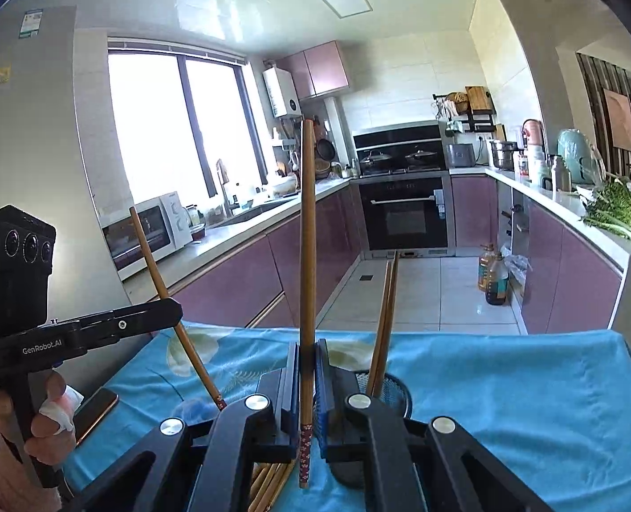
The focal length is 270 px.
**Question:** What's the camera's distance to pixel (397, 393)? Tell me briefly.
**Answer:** About 0.20 m from the camera.

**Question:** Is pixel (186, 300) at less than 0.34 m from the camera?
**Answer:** nope

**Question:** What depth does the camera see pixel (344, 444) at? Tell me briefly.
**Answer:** Close to 0.06 m.

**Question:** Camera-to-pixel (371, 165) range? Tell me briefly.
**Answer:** Roughly 2.34 m from the viewpoint.

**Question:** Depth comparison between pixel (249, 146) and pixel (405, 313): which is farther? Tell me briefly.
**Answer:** Pixel (249, 146), by depth.

